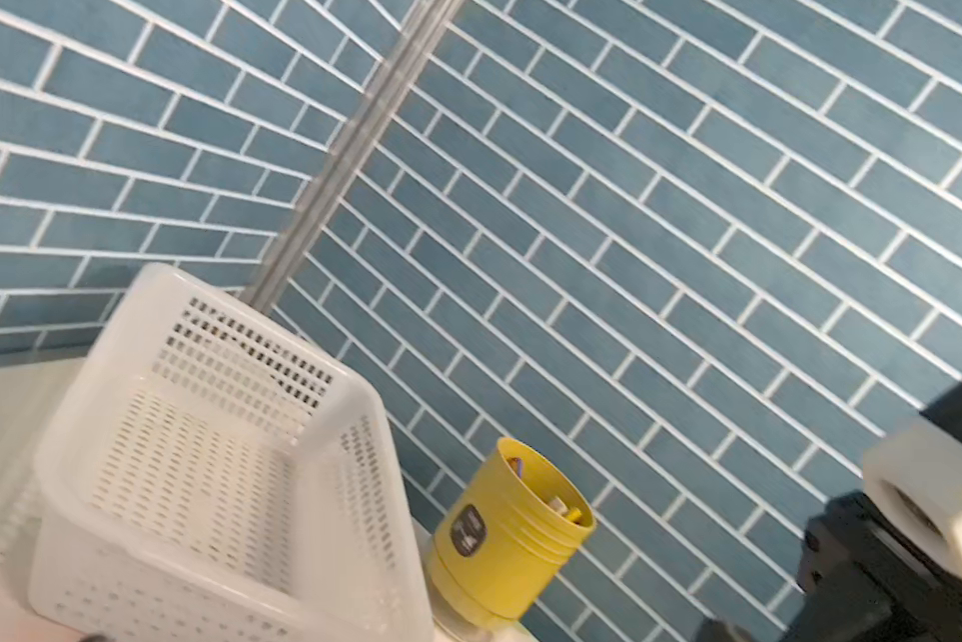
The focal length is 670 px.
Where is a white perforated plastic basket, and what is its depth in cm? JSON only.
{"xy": [255, 593], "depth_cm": 37.5}
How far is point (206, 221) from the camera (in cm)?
72.3
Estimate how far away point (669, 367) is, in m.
0.726
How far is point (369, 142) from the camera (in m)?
0.844
